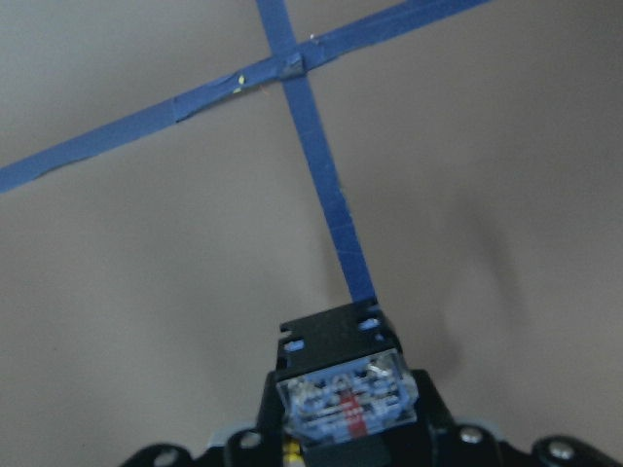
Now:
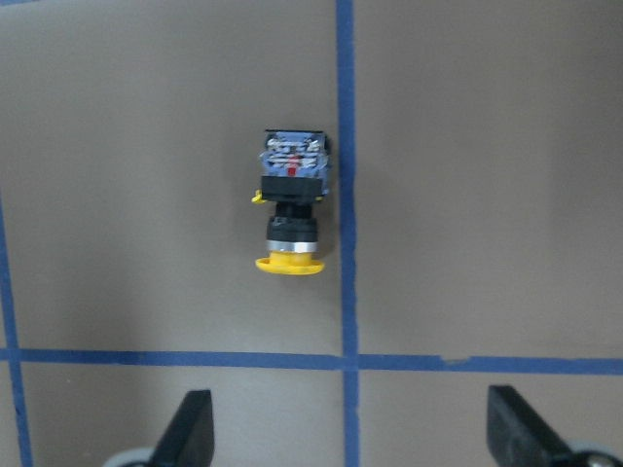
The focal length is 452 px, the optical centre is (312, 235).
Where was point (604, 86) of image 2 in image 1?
out of view
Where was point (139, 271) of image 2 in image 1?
out of view
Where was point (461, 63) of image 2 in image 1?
[514, 181]
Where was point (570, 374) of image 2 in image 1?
out of view
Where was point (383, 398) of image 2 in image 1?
out of view
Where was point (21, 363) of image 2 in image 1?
out of view
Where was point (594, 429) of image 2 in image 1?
out of view
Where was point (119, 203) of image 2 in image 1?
[102, 443]
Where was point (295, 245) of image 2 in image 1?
out of view
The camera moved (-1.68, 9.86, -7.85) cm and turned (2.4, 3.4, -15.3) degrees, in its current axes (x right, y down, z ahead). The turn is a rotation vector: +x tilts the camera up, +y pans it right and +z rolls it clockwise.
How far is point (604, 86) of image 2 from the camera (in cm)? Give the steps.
Same point in image 1: out of view, so can't triangulate
Depth ≈ 23.3 cm
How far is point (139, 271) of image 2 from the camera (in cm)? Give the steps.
Same point in image 1: out of view, so can't triangulate
Depth ≈ 29.2 cm
